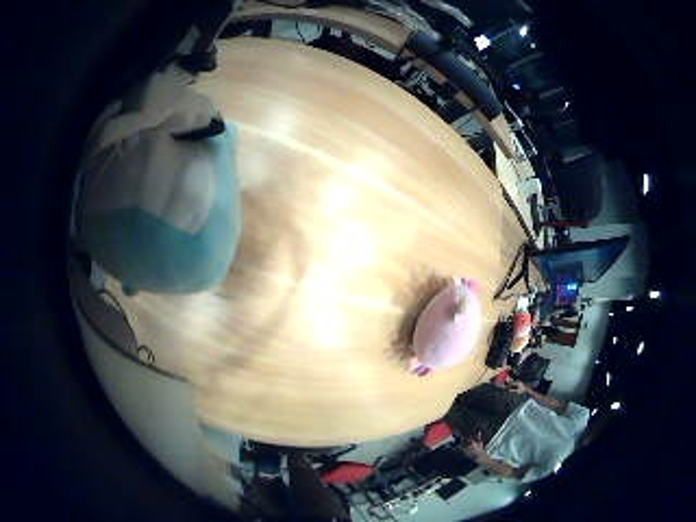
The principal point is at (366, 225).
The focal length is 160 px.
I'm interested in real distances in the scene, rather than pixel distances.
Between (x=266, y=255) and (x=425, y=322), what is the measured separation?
8.67 inches

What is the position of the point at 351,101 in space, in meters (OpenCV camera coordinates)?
(-0.021, -0.234, 0.220)

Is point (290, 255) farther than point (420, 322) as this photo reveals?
No

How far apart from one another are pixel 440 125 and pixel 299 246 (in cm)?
39.5

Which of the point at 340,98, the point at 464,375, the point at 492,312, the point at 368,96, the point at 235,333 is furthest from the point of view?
the point at 492,312

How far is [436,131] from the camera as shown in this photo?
297 mm

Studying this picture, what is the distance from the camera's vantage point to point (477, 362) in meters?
0.401

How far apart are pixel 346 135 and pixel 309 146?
5.9 centimetres

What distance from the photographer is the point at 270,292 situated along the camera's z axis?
0.167m

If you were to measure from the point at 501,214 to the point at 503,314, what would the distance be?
39.8 cm

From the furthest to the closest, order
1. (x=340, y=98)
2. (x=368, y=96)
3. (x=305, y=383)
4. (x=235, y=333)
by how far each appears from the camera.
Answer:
(x=368, y=96)
(x=340, y=98)
(x=305, y=383)
(x=235, y=333)

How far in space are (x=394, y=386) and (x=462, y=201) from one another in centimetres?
38.4

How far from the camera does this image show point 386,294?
0.226m

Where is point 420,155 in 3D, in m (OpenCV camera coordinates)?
(0.105, -0.158, 0.270)

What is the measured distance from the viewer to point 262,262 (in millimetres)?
165

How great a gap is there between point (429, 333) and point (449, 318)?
0.032m

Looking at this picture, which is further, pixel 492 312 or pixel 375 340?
pixel 492 312

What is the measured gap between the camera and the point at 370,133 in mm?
230

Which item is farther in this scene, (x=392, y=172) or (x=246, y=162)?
(x=392, y=172)

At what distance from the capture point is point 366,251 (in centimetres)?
21.7

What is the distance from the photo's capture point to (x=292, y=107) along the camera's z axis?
18.2cm

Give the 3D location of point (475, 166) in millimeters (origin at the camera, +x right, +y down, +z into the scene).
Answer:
(291, -196, 352)

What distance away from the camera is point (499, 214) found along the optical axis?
15.46 inches
